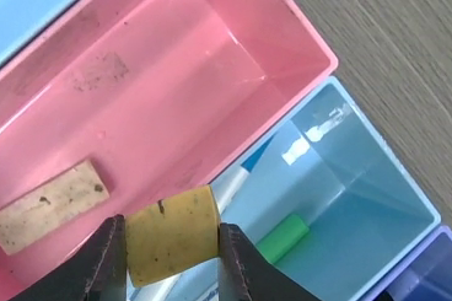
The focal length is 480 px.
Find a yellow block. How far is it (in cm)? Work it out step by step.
Pixel: (173, 235)
Endpoints: (158, 201), (184, 269)
Apparent size = sqrt((184 - 158)^2 + (269 - 201)^2) = 73 px
True size ≈ 2.2 cm
Distance from the camera = focal length * true size / apparent size = 480 * 2.2 / 73 = 14.5 cm
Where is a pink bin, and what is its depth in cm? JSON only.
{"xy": [189, 50], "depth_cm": 22.9}
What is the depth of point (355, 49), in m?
0.247
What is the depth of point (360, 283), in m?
0.186
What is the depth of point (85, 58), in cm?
22.2
